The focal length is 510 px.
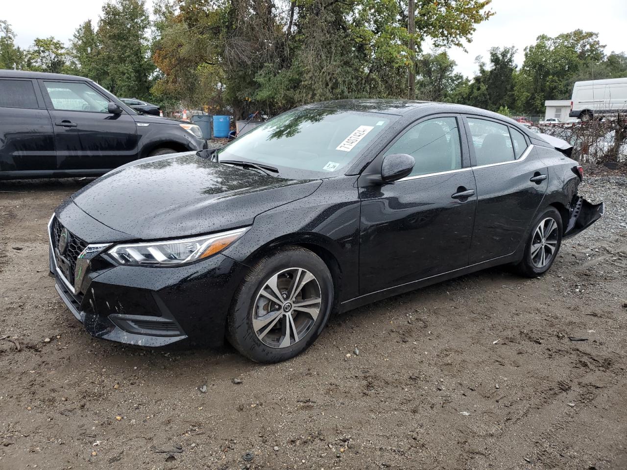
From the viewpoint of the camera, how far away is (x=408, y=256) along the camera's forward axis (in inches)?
145

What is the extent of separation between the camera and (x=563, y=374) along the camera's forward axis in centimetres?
328

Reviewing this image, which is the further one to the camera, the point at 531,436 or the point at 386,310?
the point at 386,310

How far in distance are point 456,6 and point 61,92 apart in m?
19.0

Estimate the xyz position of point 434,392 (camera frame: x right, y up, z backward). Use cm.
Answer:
(70, -92, -297)

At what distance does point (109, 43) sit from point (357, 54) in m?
37.2

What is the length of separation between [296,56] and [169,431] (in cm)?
1877

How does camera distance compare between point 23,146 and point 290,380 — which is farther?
point 23,146

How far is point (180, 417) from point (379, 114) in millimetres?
2545

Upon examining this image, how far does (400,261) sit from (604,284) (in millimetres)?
2605

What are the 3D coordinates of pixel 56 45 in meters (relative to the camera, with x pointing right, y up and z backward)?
(-32.49, 23.95, -64.62)

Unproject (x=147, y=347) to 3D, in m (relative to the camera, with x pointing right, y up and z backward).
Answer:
(-0.90, -0.61, -2.76)

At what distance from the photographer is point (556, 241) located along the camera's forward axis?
5.10 m

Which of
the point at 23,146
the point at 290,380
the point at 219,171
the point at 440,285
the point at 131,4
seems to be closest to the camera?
the point at 290,380

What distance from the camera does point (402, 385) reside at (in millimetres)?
3020

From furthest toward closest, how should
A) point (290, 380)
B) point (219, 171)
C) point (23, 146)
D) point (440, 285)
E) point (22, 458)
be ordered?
point (23, 146), point (440, 285), point (219, 171), point (290, 380), point (22, 458)

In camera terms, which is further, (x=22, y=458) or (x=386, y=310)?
(x=386, y=310)

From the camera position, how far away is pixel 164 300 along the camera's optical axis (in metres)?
2.67

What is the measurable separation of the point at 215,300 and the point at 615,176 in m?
10.5

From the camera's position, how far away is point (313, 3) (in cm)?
1847

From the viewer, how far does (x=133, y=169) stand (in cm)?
378

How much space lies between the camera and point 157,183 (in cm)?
328

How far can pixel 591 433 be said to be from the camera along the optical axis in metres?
2.68
